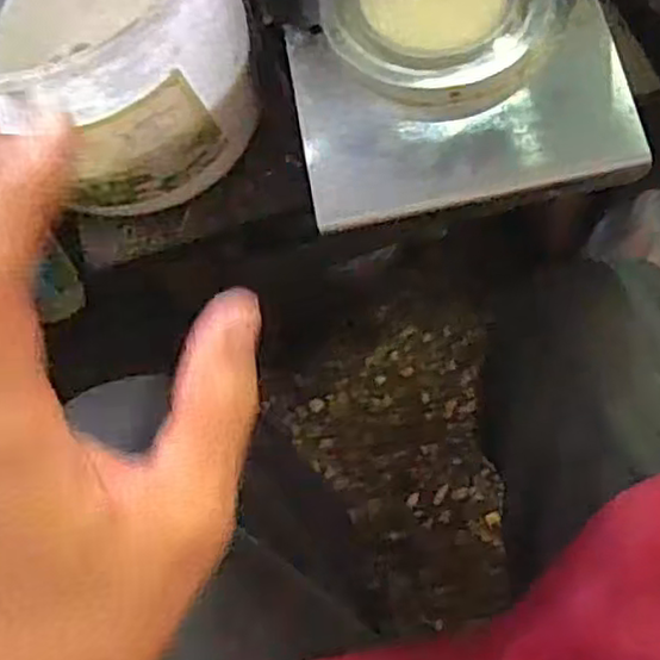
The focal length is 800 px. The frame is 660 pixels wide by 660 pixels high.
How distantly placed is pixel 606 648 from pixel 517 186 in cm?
23.9

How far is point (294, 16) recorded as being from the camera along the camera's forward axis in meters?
0.454

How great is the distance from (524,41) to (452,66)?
0.042 m

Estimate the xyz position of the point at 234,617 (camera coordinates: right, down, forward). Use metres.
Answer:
(-0.044, 0.142, 0.423)

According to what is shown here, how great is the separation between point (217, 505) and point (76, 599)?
1.68 inches

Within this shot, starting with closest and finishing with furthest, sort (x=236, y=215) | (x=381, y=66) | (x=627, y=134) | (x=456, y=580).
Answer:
1. (x=627, y=134)
2. (x=381, y=66)
3. (x=236, y=215)
4. (x=456, y=580)

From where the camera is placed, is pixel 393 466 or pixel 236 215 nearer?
pixel 236 215

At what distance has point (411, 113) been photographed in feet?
1.398

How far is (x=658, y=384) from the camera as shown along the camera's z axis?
44.1 cm

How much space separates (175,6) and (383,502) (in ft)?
2.000

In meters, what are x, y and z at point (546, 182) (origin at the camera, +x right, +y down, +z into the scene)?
(0.113, -0.077, 0.401)

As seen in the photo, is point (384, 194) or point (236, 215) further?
point (236, 215)

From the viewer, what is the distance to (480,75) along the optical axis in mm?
424

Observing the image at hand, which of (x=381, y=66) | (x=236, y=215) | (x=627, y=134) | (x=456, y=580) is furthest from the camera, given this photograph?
(x=456, y=580)

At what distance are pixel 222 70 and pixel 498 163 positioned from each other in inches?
7.37

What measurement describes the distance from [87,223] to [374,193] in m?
0.209

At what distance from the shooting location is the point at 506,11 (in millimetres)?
426

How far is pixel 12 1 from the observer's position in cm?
57.4

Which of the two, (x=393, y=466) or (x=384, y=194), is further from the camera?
(x=393, y=466)

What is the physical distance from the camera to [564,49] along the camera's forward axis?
1.370 feet

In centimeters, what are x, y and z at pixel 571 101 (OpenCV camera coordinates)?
(13.0, -12.3, 40.9)

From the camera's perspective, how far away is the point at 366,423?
0.938 meters

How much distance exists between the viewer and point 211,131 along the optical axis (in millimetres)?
512
